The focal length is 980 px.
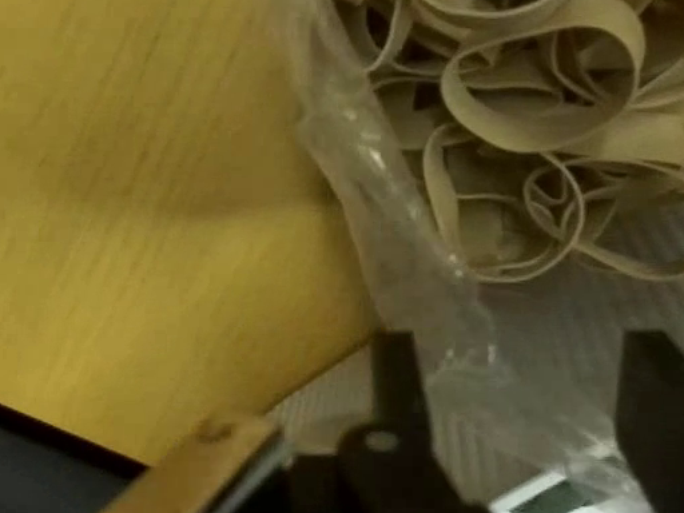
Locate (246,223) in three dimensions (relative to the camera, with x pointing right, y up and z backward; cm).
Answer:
(-4.1, 1.4, -42.3)

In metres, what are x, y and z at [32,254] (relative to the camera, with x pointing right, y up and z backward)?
(-0.136, 0.001, -0.435)

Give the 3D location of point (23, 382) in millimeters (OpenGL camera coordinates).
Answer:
(-151, -60, -465)

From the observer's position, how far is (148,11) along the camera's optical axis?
0.39 m

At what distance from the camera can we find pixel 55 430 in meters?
0.48

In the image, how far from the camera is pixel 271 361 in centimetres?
45.2

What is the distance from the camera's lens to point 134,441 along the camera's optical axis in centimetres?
47.6

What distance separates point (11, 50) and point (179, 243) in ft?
0.34

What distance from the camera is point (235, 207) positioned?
16.53 inches

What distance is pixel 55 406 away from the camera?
18.50 inches

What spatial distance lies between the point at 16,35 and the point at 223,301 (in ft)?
0.46

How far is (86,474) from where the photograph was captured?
1.602 feet

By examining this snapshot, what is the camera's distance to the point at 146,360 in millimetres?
455

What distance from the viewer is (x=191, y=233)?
16.78 inches

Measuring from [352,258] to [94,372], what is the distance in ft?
0.45

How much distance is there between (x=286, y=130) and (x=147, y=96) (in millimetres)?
57

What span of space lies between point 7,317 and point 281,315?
12.6 cm
